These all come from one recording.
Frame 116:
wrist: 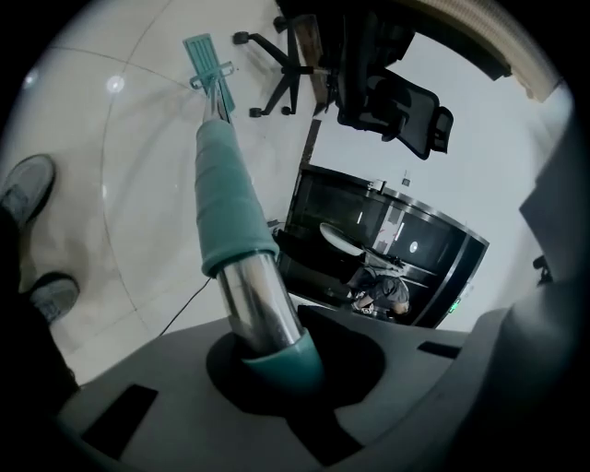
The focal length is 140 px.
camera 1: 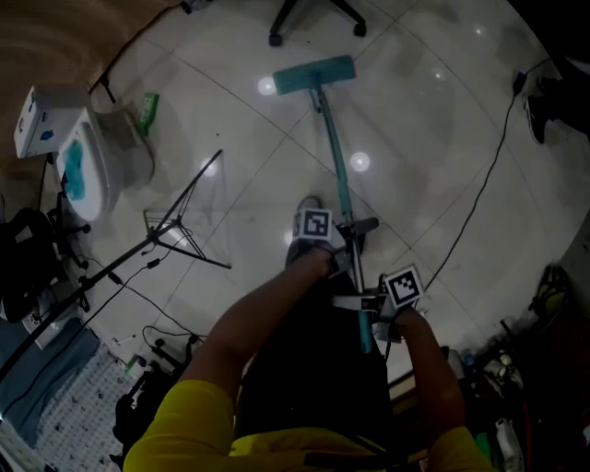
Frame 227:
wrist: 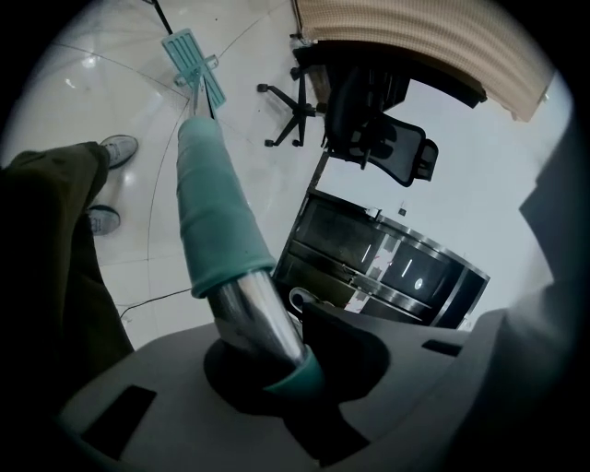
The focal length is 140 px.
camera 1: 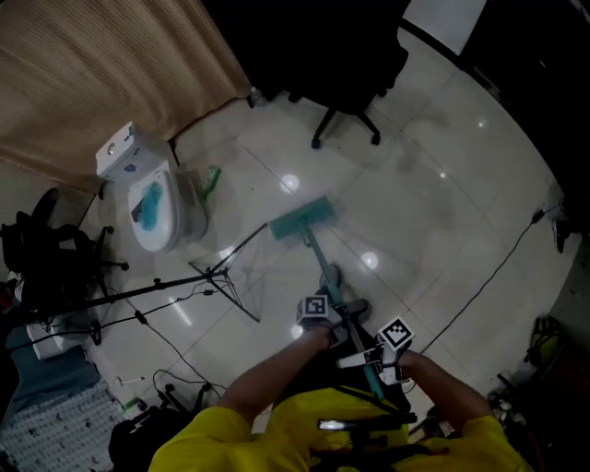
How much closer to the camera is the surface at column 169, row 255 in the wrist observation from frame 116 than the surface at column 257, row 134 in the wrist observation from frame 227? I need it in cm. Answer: 34 cm
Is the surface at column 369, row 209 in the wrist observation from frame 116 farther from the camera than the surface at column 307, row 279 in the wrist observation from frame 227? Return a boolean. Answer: false
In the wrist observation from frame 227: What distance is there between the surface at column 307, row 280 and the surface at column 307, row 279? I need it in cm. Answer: ~2 cm
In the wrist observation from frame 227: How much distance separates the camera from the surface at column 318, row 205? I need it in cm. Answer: ~193 cm
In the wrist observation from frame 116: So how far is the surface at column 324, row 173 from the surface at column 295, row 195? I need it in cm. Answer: ~44 cm
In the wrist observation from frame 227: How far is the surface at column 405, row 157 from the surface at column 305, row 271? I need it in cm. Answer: ~179 cm
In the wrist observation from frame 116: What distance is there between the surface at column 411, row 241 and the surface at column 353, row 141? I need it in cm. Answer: ~145 cm
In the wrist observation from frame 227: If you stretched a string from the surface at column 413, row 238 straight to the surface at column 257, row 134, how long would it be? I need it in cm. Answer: ~200 cm
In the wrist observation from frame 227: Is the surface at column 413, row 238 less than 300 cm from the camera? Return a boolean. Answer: true
